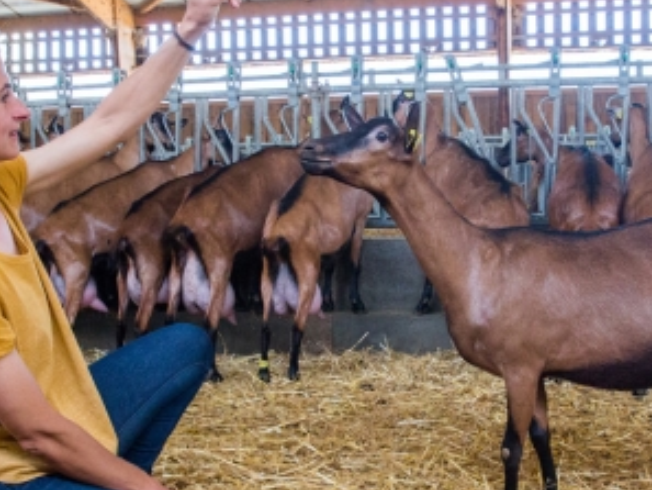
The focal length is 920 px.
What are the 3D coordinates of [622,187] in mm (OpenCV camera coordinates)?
(2499, -482, 7584)

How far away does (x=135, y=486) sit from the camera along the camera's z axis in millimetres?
2388

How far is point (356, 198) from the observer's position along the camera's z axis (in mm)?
7080

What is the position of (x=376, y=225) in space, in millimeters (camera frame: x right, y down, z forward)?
(513, -194, 9190)

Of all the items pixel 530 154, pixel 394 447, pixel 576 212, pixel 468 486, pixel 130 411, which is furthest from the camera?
pixel 530 154

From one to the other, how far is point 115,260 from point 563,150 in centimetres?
401

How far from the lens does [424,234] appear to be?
3.73 meters

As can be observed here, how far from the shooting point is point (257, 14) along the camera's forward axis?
59.3 feet

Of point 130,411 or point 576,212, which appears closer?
point 130,411

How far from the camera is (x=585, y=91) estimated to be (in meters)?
8.15

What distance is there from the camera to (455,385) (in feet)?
19.2

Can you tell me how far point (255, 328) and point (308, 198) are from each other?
1363 mm

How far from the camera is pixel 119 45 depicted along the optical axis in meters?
17.8

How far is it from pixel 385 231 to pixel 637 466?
17.6ft

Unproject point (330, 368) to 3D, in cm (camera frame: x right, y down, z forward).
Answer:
(4, 91, 677)

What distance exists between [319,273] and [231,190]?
93cm

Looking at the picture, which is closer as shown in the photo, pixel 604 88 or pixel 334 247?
pixel 334 247

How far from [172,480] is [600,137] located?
6000mm

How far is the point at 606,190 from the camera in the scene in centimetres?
680

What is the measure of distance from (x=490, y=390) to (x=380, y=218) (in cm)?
342

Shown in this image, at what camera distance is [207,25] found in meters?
3.08

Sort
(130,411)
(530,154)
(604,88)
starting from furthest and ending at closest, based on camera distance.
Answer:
(604,88) → (530,154) → (130,411)
